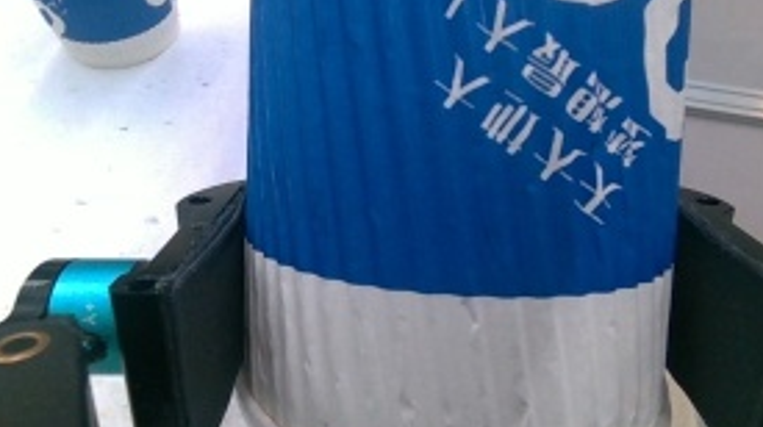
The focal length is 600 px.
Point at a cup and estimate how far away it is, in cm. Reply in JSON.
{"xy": [456, 162], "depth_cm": 7.1}
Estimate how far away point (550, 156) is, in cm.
7.2
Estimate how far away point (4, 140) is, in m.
0.26
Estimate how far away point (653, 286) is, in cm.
8.2
